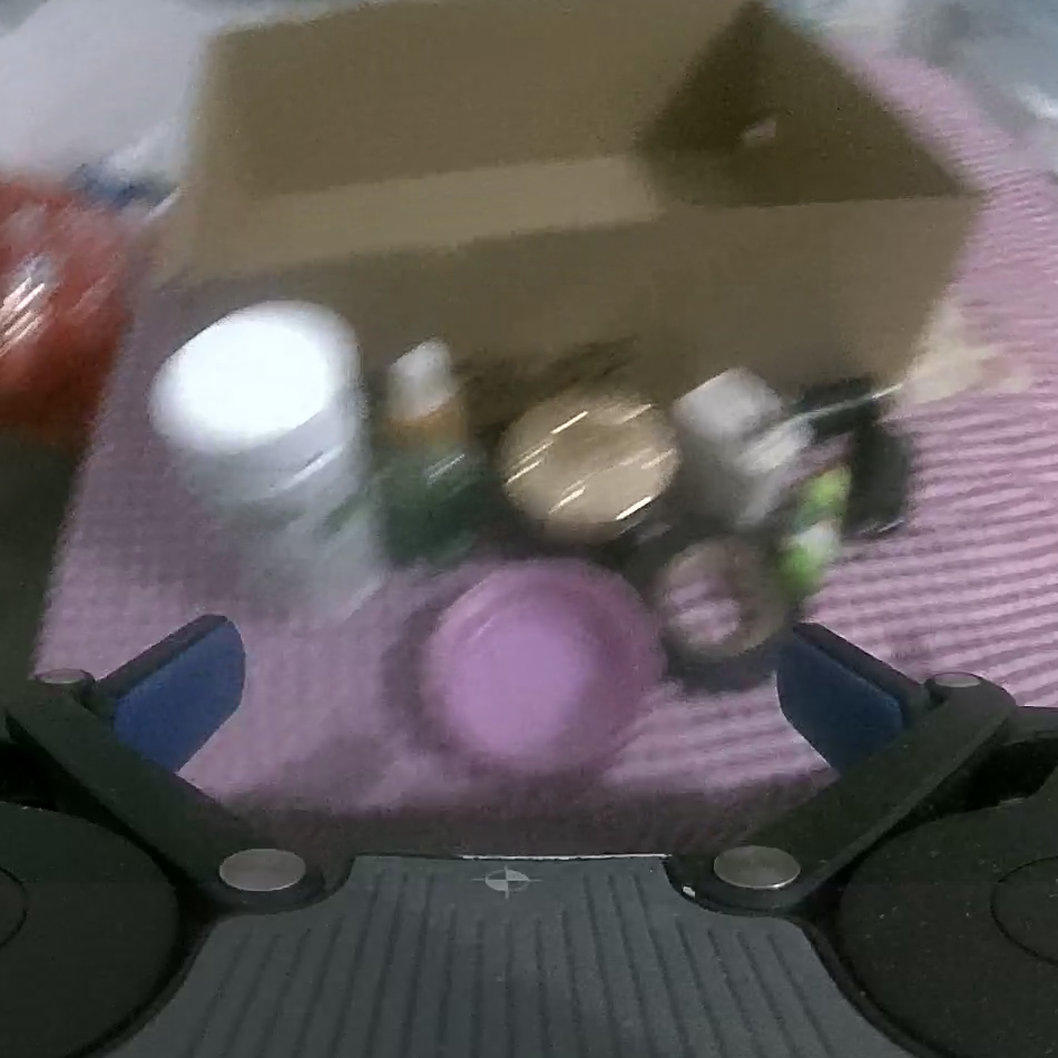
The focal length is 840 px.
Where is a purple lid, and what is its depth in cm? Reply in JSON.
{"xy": [541, 665], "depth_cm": 25.7}
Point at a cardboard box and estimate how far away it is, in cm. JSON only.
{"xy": [510, 178], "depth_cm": 46.0}
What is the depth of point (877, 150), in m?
0.355
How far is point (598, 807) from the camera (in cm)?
23.6
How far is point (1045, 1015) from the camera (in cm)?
3.6
